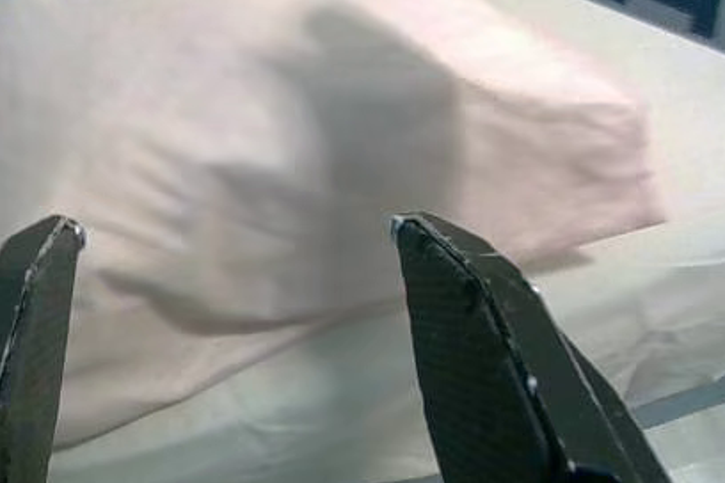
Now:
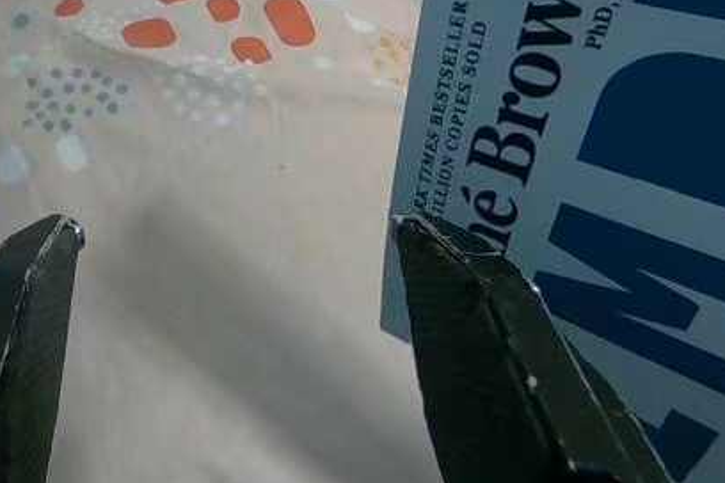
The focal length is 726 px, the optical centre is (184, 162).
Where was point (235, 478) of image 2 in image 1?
[165, 150]
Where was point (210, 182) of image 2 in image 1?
out of view
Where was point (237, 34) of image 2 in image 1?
out of view
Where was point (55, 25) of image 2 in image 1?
out of view
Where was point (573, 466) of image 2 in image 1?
on the gripper
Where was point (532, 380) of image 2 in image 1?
on the gripper
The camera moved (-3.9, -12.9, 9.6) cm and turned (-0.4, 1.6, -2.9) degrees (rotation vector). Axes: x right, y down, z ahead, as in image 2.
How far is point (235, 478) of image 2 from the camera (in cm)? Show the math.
Same point in image 1: (165, 150)
Lens distortion: small
Corrected for the turn = (165, 150) rotated by (0.4, -1.6, 2.9) degrees = (145, 143)
Parallax in y = 143 - 478 = -335 px
Pixels from centre = 143 - 162 = -19 px
Depth = (focal length * move down - pixels from centre * move ahead) / parallax = (726 * (-12.9) - (-19) * 9.6) / (-335) = (-9365.4 - (-182.4)) / (-335) = -9183 / (-335) = 27.4 cm
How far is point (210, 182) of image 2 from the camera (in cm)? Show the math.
Same point in image 1: out of view, so can't triangulate
Estimated depth ~ 34.7 cm
